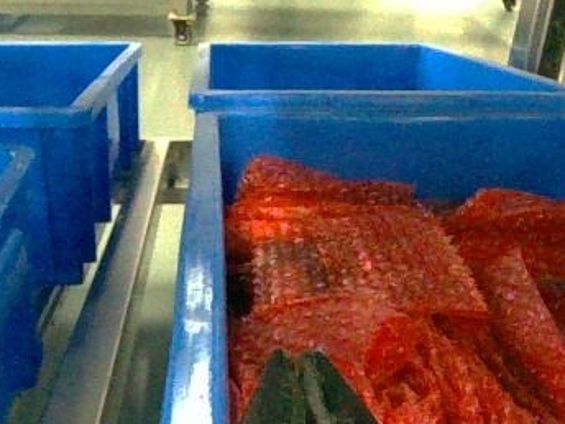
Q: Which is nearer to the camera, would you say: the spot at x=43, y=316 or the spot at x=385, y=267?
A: the spot at x=385, y=267
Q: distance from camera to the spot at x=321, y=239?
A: around 46.5 cm
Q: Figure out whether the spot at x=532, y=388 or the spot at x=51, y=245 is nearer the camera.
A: the spot at x=532, y=388
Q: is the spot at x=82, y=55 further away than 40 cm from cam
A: yes
